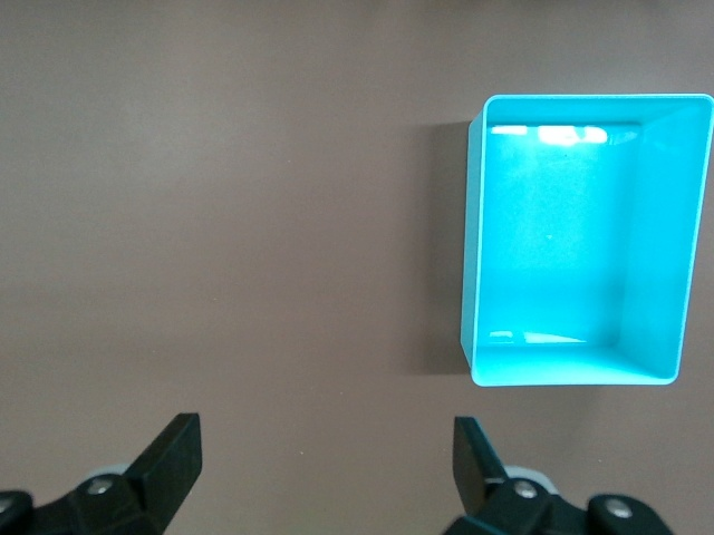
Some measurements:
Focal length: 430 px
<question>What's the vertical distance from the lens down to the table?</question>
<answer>22.3 in</answer>
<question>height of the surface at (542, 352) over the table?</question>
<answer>0.8 in</answer>
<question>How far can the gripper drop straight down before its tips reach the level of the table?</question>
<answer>16.4 in</answer>
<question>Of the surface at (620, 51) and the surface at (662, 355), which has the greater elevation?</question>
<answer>the surface at (662, 355)</answer>
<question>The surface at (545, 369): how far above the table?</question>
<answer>2.8 in</answer>
